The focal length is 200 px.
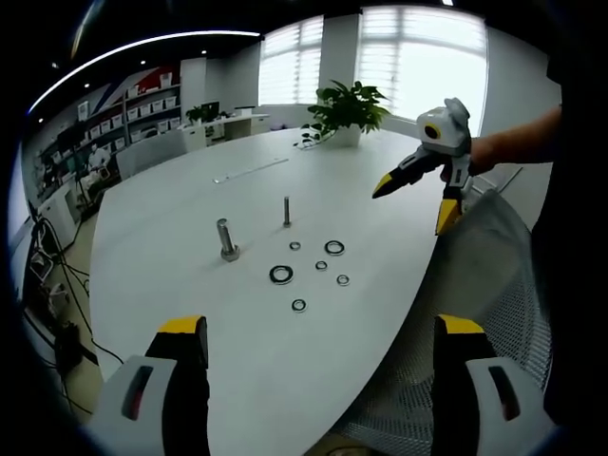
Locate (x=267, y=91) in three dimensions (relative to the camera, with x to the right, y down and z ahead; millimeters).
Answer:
(-988, -2937, 3350)

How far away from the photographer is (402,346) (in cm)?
20.0

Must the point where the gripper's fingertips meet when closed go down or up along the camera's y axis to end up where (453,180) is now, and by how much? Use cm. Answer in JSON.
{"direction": "up", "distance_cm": 12.8}

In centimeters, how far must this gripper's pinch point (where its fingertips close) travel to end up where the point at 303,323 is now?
12.2

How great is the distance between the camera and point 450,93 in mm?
1676

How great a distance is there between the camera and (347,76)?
2.39 metres

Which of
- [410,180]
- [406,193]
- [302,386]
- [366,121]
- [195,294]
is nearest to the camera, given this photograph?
[302,386]

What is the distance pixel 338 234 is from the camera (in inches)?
14.66

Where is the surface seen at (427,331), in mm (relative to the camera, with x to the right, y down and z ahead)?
(149, 130, 213)

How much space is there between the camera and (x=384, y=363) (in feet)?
0.60

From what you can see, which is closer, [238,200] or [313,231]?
[313,231]

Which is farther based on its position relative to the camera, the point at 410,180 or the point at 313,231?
the point at 313,231

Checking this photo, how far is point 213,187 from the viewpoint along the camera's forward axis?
0.52 meters

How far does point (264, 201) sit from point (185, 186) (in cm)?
30.6

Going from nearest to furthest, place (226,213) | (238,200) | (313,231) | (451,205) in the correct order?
(451,205), (313,231), (226,213), (238,200)

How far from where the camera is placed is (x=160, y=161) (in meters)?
0.77

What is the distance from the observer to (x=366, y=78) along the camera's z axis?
7.454ft

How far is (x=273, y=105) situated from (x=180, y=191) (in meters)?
3.86

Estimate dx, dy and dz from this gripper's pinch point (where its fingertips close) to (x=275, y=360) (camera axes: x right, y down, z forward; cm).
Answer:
(-4.6, 8.0, 6.8)

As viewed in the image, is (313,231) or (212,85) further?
(212,85)

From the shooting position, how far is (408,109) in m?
2.18

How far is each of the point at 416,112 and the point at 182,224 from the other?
291.2 centimetres

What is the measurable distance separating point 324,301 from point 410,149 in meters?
1.32

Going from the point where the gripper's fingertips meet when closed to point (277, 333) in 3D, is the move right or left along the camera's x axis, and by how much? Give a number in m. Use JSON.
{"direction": "left", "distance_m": 0.047}

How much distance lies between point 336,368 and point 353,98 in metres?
1.06

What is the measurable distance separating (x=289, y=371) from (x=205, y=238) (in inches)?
10.95

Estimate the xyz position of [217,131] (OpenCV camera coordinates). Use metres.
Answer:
(-1.521, -1.575, 2.573)
